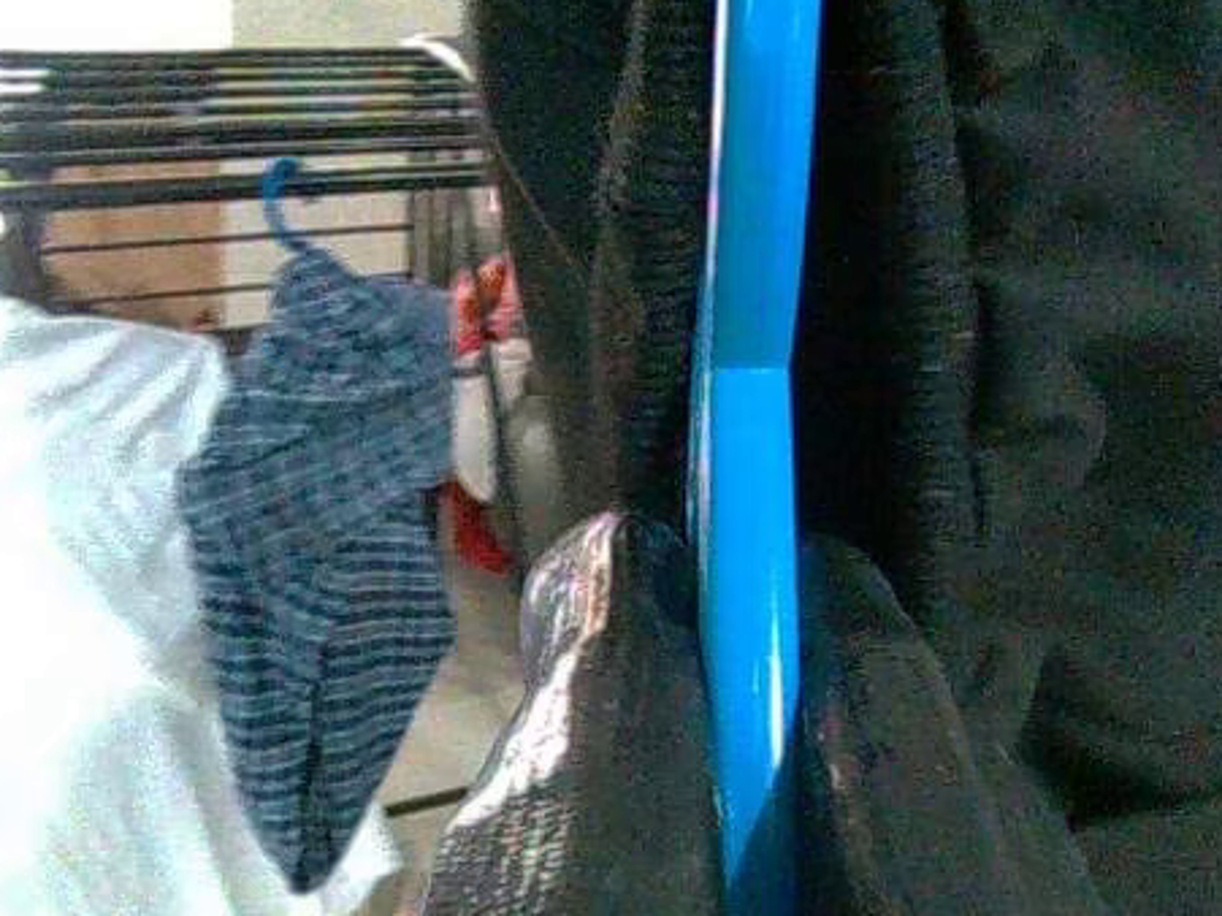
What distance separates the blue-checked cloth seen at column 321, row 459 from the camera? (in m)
0.753m
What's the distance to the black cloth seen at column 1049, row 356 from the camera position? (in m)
0.112m
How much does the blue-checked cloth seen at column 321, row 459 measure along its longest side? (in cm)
46.2cm
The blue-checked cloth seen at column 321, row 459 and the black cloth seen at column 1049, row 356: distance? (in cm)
69.1cm
